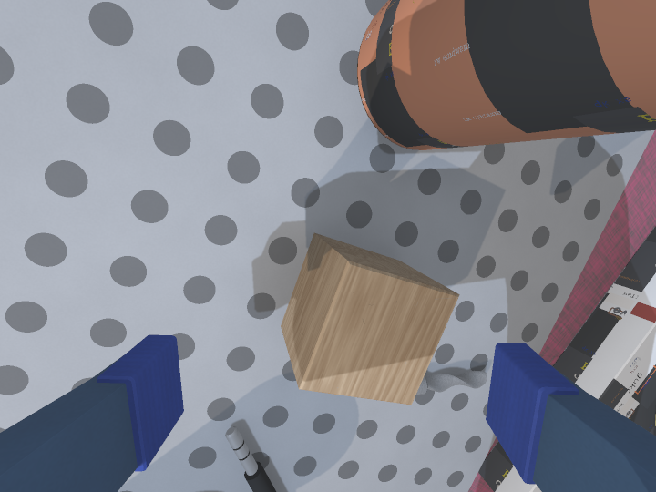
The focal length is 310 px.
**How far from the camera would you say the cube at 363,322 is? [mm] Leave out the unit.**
113

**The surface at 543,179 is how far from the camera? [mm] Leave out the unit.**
183

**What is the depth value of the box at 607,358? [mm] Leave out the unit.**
205

